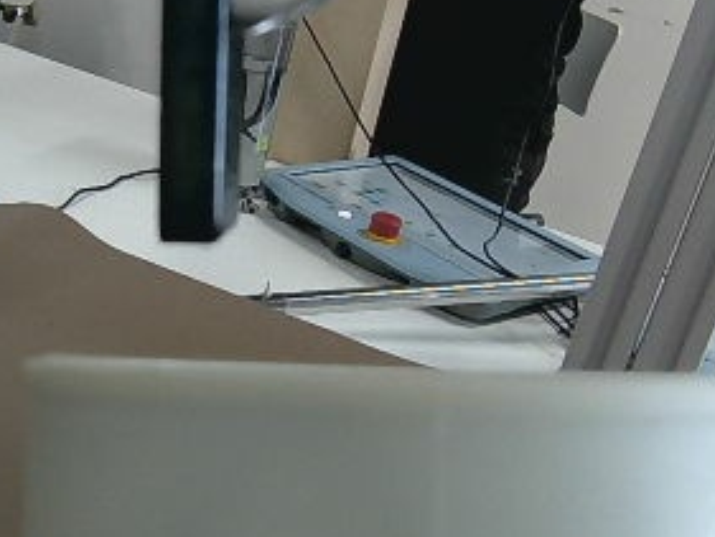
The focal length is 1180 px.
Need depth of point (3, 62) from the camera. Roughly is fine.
Approx. 1429 mm
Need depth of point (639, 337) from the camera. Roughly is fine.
Approx. 590 mm
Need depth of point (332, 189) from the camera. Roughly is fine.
Approx. 1177 mm
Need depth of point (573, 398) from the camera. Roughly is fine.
Approx. 95 mm
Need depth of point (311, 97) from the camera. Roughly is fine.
Approx. 1286 mm
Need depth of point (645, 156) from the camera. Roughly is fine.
Approx. 567 mm
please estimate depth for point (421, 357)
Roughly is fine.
Approx. 921 mm
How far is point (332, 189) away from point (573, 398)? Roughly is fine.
Approx. 1087 mm
